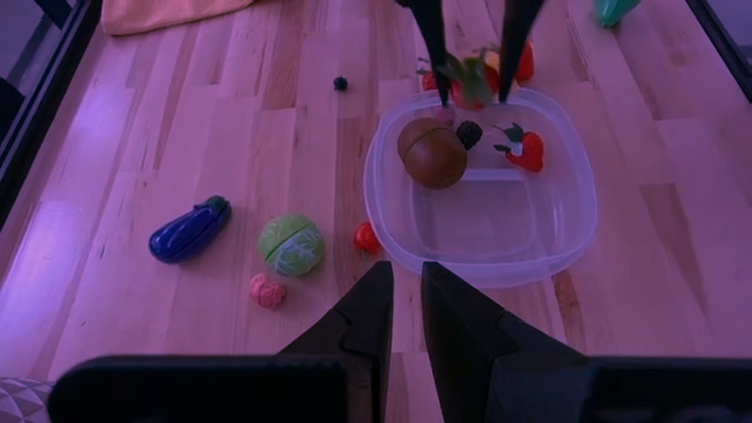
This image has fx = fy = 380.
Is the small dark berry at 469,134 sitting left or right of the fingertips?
right

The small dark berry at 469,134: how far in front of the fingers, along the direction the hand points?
0.254 m

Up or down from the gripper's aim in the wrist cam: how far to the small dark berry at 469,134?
up 0.006 m

